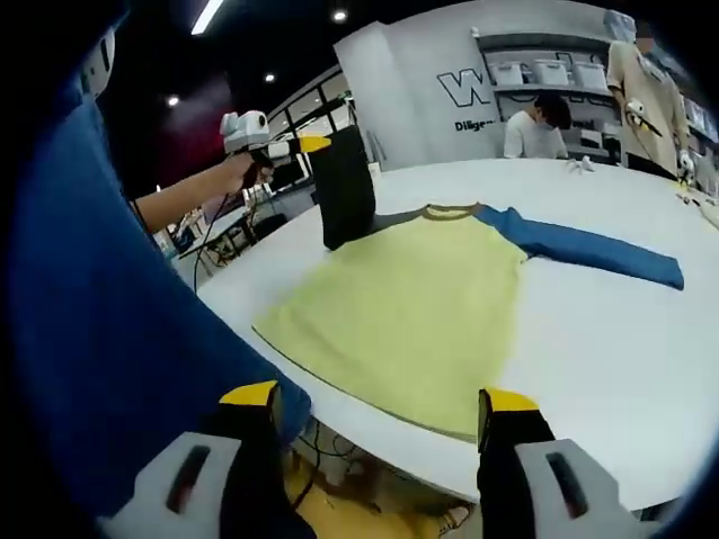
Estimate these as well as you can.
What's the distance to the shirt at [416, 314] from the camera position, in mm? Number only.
268
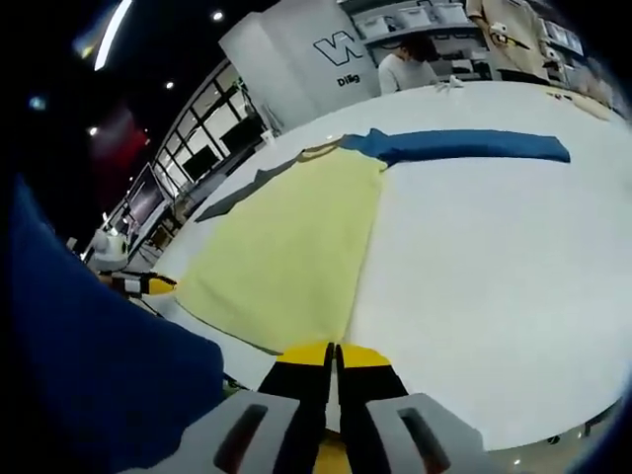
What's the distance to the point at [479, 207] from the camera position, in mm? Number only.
154
